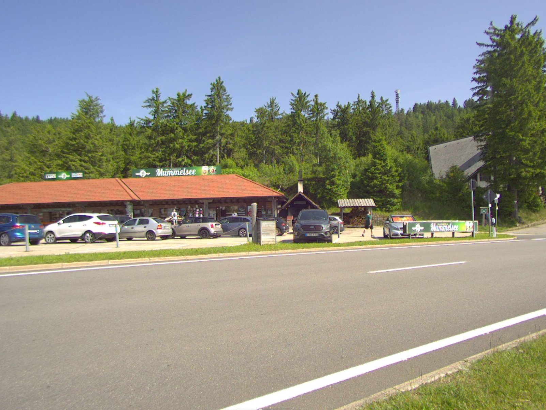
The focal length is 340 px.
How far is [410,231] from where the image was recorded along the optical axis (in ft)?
58.6

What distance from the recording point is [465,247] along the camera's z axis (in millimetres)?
12934

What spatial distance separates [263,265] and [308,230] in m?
7.09

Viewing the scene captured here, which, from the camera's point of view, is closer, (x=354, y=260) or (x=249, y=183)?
(x=354, y=260)

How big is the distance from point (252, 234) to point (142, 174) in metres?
32.5

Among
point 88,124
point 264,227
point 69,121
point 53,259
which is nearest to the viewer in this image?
point 53,259

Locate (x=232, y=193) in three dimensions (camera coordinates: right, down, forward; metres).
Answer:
(-4.01, -1.13, 33.61)

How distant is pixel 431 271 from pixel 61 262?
346 inches

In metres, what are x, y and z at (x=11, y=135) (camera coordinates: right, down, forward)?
(-50.24, -12.81, 64.05)

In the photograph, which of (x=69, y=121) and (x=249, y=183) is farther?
(x=69, y=121)

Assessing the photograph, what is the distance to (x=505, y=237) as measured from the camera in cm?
1792

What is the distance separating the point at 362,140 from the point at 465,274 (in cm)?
7061

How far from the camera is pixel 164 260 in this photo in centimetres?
880

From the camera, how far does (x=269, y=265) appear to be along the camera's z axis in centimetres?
838

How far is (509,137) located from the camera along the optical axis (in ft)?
114

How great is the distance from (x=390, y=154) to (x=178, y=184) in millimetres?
25837

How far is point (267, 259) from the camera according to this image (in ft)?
30.1

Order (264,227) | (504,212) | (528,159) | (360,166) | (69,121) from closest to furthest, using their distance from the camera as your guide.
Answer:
(264,227) < (528,159) < (504,212) < (360,166) < (69,121)

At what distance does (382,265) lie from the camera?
849 cm

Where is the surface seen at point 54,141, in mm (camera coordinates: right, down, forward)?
(-38065, -10581, 58288)

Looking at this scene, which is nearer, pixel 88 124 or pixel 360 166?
pixel 360 166

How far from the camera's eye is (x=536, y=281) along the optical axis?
7115 millimetres

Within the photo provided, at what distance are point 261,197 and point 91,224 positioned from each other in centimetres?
1909
